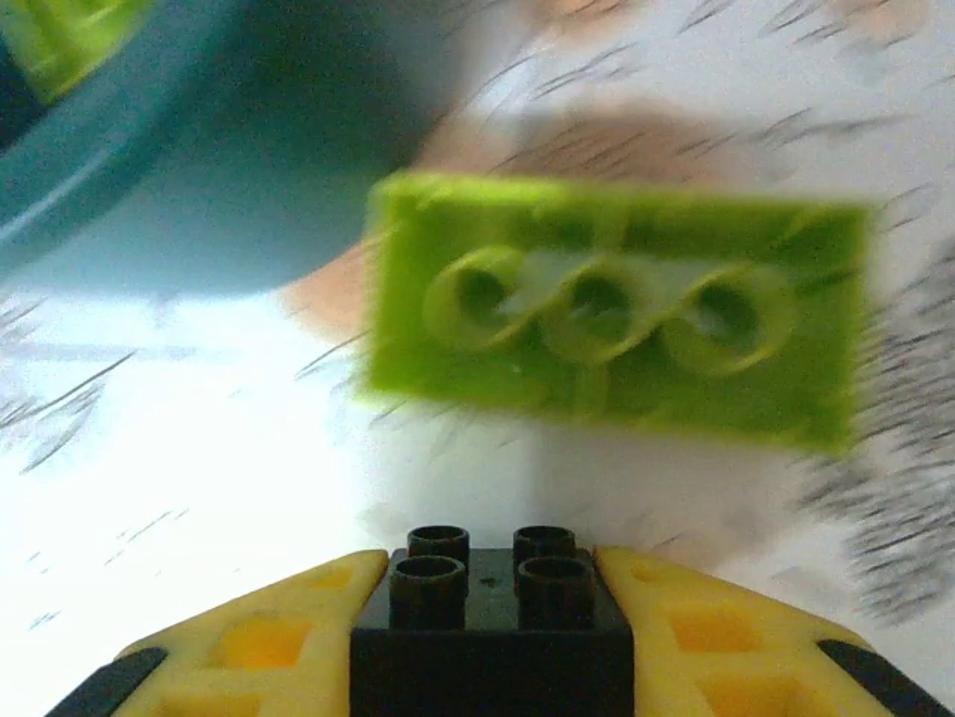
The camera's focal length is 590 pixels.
If you swept your eyes down from the top edge of the picture, which of the small black plastic lego brick located at (523, 635) or the lime green lego located at (539, 298) would you come to first?
the lime green lego

Which of the lime green lego located at (539, 298) or the small black plastic lego brick located at (523, 635) would a wiper moving upward from the image's bottom border reach sooner?
the small black plastic lego brick

